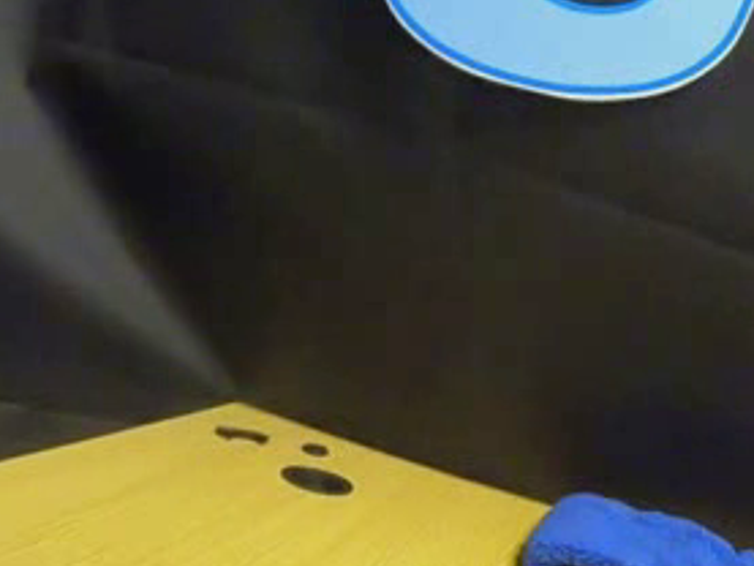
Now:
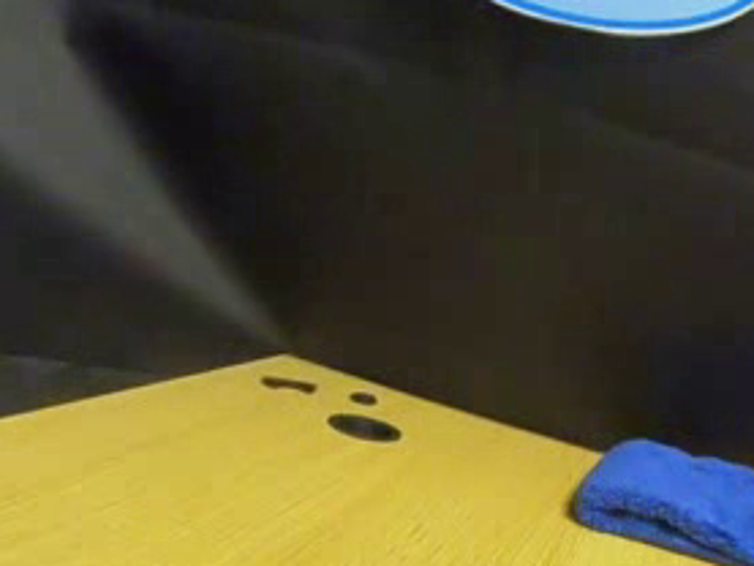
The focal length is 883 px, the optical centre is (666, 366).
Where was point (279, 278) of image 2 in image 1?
[231, 327]
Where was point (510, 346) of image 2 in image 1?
[457, 400]
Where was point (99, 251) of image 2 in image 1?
[56, 295]
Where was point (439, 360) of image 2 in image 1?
[388, 411]
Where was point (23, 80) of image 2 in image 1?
out of view
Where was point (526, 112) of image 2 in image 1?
[478, 171]
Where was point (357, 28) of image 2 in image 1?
[315, 82]
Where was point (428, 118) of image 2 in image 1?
[382, 174]
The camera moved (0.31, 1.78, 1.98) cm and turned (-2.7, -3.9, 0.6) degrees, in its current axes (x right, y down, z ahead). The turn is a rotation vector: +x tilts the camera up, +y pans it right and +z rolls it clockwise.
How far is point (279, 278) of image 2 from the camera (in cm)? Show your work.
In image 1: (231, 327)
Lens distortion: too large to triangulate
Depth ≈ 73.5 cm
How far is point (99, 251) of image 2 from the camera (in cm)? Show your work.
In image 1: (56, 295)
Lens distortion: too large to triangulate
Depth ≈ 65.1 cm
